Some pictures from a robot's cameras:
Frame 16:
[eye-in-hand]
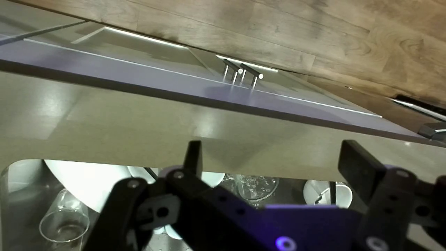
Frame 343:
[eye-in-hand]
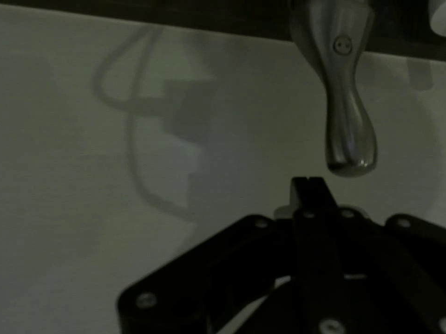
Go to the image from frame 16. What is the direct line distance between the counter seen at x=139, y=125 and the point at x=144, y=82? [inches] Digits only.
2.4
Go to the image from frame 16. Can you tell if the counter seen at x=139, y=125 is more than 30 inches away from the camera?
no
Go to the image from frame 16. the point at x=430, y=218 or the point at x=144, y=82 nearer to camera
point at x=430, y=218
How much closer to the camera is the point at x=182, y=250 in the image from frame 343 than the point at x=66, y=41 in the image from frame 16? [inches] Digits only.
7.7
